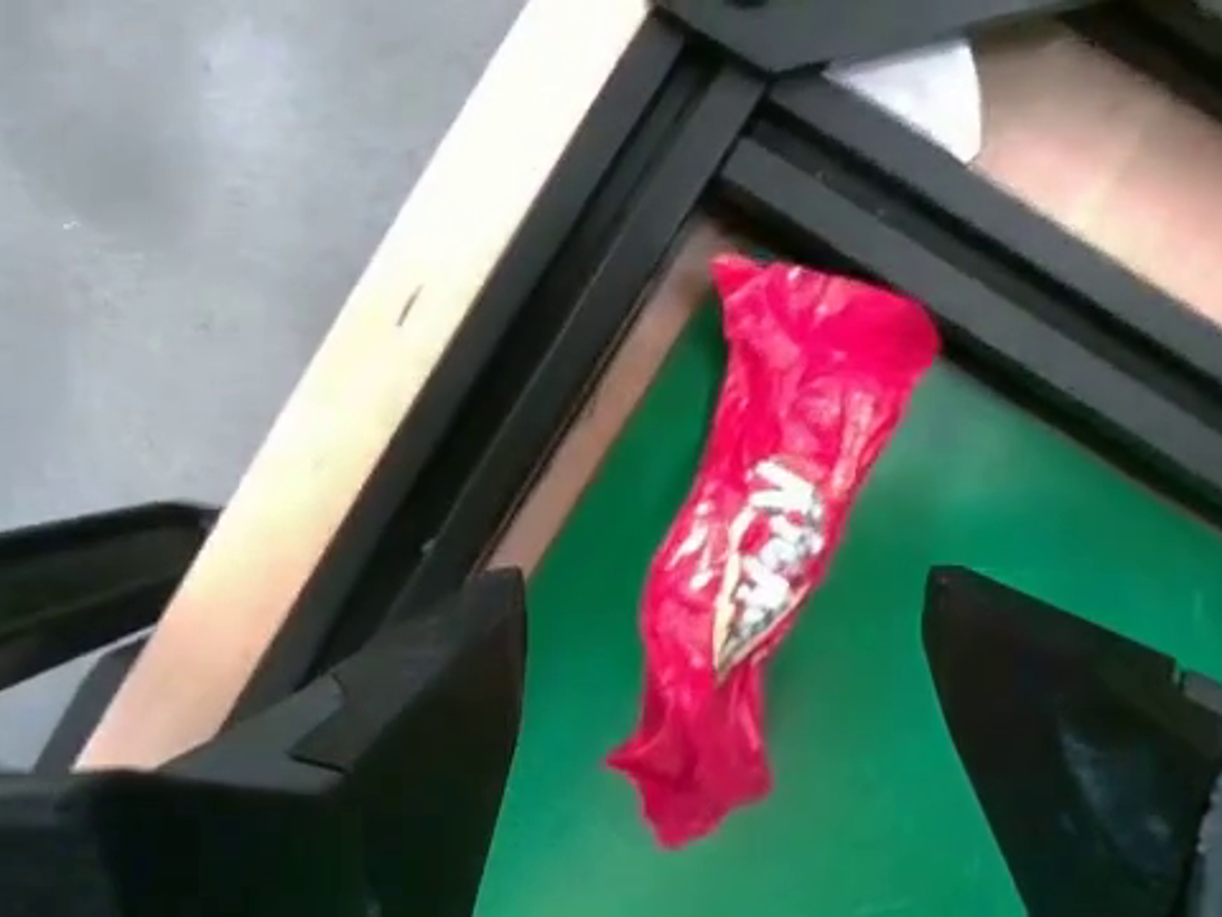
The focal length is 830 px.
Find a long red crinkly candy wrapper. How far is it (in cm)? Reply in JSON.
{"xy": [836, 342], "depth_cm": 12.2}
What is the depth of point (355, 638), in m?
0.13
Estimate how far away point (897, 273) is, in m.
0.12
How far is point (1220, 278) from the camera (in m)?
0.13
